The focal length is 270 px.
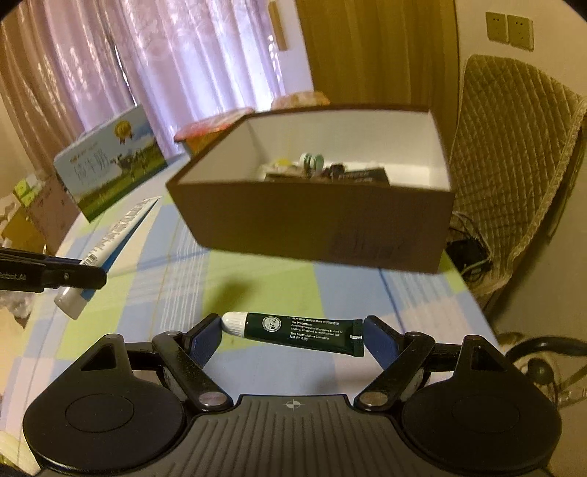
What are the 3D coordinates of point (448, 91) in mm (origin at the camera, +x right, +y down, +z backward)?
(506, -527, -672)

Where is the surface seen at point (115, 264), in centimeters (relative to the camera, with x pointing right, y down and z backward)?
(-32.8, 2.0, -43.3)

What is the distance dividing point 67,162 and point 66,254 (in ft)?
0.739

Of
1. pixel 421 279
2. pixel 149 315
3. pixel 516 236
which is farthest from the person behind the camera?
pixel 516 236

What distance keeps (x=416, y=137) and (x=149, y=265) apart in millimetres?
488

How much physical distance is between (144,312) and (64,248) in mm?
436

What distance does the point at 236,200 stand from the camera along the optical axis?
0.299 metres

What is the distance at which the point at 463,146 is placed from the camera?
2.200 ft

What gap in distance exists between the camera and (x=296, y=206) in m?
0.278

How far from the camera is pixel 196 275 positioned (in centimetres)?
36.8

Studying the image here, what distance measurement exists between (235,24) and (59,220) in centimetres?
134.3

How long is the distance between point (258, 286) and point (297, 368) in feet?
0.394

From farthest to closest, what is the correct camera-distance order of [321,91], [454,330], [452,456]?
1. [321,91]
2. [454,330]
3. [452,456]

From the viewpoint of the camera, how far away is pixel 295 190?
26.2 centimetres

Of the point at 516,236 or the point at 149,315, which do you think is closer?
the point at 149,315

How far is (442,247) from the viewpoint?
25.0 cm

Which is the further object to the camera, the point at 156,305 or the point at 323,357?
the point at 156,305

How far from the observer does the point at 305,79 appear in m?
0.723

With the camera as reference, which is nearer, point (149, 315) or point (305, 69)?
point (149, 315)

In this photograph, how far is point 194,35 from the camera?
101.0 centimetres

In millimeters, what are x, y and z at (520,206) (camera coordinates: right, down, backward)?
(558, -118, -493)

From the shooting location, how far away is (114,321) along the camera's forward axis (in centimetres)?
33.9

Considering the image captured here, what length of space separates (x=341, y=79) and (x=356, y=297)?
0.629 metres
